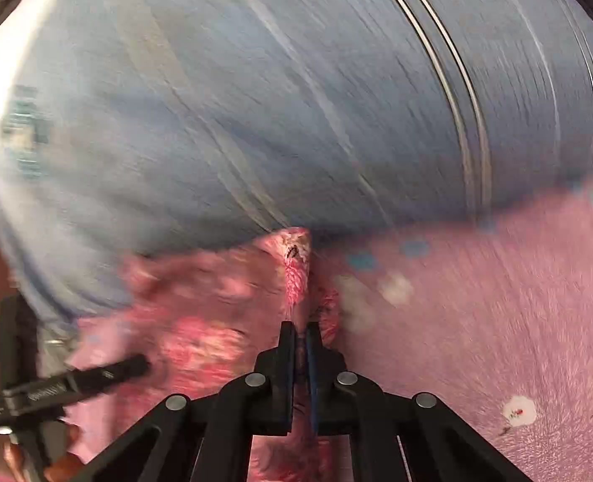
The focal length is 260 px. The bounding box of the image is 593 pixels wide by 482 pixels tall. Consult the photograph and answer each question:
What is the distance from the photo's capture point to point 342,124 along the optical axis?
0.529ft

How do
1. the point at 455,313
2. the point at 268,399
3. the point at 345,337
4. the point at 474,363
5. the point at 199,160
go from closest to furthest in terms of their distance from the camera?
the point at 268,399, the point at 474,363, the point at 455,313, the point at 345,337, the point at 199,160

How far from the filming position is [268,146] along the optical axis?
182 millimetres

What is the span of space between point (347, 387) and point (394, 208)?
15.4 cm

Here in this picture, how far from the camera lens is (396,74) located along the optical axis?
0.429ft

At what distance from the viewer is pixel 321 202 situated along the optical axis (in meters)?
0.205

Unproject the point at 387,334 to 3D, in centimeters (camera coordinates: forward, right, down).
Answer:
(14.1, 5.5, 5.5)

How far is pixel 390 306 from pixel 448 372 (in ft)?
0.186

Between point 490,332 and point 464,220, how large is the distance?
0.297 feet

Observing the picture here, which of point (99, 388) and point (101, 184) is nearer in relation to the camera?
point (99, 388)

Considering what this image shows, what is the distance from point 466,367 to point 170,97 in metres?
0.259

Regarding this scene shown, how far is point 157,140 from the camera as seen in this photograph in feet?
0.580

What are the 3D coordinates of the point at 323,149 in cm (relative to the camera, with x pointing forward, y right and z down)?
(17.5, 1.9, -6.5)

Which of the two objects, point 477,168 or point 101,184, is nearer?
point 477,168

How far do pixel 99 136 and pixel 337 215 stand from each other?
22.2 centimetres

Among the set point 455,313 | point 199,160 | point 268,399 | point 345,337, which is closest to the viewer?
point 268,399

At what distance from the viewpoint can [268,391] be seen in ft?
0.250

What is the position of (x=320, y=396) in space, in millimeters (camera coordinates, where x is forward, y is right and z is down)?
(74, 8, 50)

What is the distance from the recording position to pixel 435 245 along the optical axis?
16.5 centimetres

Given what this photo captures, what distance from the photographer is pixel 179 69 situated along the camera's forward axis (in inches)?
5.55

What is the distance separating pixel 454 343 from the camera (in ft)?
0.386

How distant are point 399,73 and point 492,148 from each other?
8.7 cm

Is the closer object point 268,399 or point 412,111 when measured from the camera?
point 268,399
